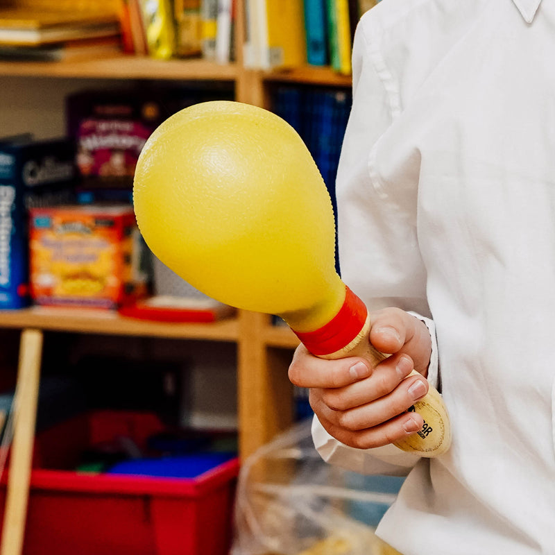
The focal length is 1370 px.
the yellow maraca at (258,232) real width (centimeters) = 9
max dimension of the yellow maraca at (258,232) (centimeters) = 24
